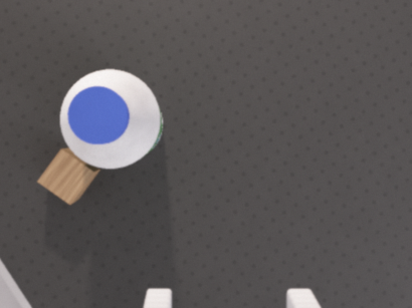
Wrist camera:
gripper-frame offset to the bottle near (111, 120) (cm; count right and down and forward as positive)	(-5.2, -4.5, +9.8)
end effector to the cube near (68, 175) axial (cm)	21.3
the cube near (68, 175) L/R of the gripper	left
